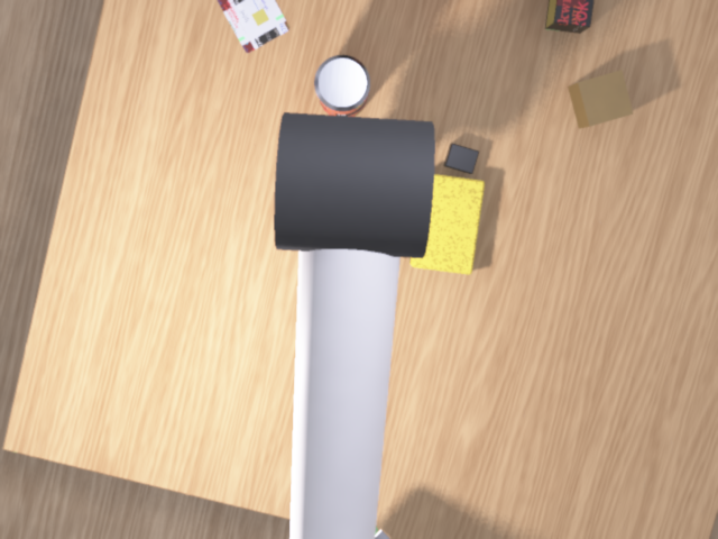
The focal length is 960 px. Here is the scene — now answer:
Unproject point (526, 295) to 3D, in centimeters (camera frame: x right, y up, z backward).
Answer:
(18.5, -2.9, -105.9)

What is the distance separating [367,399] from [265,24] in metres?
0.672

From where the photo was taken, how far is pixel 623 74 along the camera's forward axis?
990mm

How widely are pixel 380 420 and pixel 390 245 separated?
104mm

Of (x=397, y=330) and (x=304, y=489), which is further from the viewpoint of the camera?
(x=397, y=330)

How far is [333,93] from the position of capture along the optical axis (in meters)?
0.903

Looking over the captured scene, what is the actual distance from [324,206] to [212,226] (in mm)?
677

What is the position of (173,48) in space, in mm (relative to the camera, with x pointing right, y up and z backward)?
(-199, 236, -1030)

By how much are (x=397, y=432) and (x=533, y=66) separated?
1.402 ft

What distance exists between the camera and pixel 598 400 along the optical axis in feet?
3.513

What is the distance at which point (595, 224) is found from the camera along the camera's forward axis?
3.451 feet

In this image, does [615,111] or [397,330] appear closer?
[615,111]

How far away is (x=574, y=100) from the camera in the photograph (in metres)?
1.023

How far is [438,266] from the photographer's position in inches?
40.32

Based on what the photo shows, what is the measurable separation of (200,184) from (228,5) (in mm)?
194

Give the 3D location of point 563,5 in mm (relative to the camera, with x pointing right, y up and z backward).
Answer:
(209, 270, -983)

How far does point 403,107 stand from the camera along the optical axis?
3.405 feet

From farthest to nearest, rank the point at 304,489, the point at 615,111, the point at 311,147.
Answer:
the point at 615,111 > the point at 304,489 > the point at 311,147

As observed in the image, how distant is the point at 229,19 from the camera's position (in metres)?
1.026

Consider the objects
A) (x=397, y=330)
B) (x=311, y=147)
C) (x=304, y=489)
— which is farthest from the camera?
(x=397, y=330)

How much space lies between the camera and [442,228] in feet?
3.347

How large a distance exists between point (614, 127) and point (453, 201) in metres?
0.196
